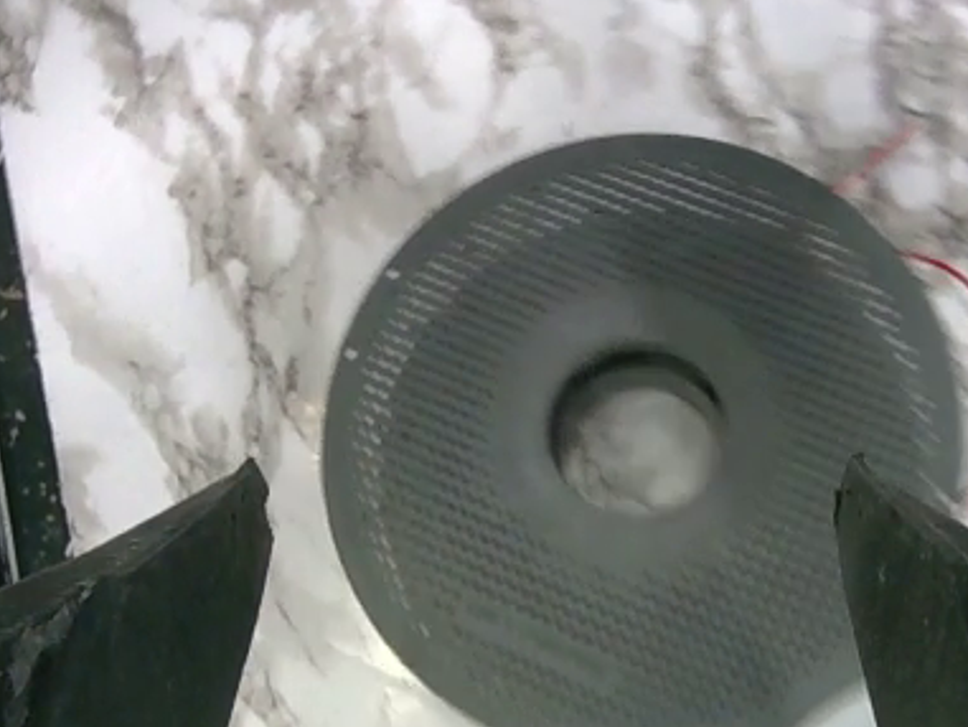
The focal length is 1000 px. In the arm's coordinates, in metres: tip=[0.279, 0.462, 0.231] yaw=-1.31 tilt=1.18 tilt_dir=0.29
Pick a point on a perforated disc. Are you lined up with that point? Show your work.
Perforated disc: pixel (682, 260)
Going straight down, the gripper lands at: (616, 588)
Offset right in the picture ≈ 0.023 m
Offset up in the picture ≈ 0.102 m
Picture right, in the arm's axes = (cos(yaw), sin(yaw)) = (cos(-1.31), sin(-1.31)) = (0.258, -0.966)
Picture up, in the arm's axes = (-sin(yaw), cos(yaw)) = (0.966, 0.258)
Move = offset right · picture right + offset up · picture up = 0.023 · (0.258, -0.966) + 0.102 · (0.966, 0.258) = (0.104, 0.004) m
Target = tip + move = (0.279, 0.462) + (0.104, 0.004) = (0.383, 0.466) m
Length of the move = √(0.104² + 0.004²) = 0.104 m
Lined up (within 0.02 m)? 0.104 ≥ 0.02, so no
